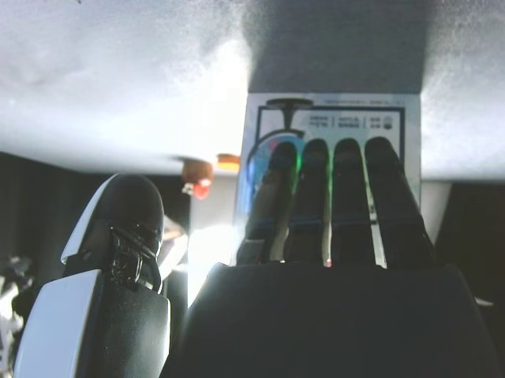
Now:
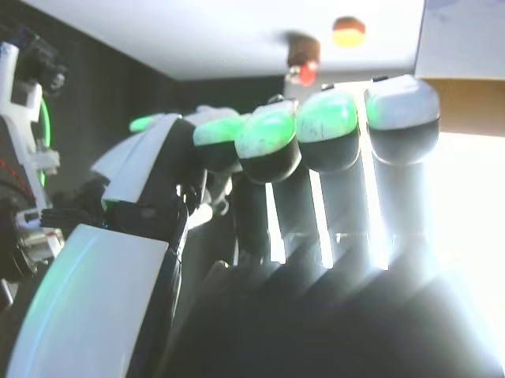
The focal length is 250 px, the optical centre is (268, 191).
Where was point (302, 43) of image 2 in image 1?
[194, 165]
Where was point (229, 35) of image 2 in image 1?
[123, 154]
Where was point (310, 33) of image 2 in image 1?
[199, 159]
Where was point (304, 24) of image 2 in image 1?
[192, 155]
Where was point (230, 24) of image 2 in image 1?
[121, 149]
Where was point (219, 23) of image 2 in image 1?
[110, 148]
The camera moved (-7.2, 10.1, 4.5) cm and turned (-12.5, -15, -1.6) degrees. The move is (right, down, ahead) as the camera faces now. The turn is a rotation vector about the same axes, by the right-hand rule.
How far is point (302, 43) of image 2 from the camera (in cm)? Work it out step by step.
Same point in image 1: (194, 165)
Lens distortion: small
Without the rotation = (194, 165) rotated by (12.5, 15, 1.6) degrees = (261, 109)
Disparity in y = 109 − 43 = 66 px
Pixels from centre = 109 − 191 = -82 px
Depth = (focal length × move down − pixels from centre × move ahead) ÷ disparity = (250 × 10.1 − (-82) × 4.5) ÷ 66 = (2525 − (-369)) ÷ 66 = 2894 ÷ 66 = 43.8 cm
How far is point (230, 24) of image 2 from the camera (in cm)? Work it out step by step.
Same point in image 1: (121, 149)
Lens distortion: too large to triangulate
Depth by eye ≈ 39.4 cm
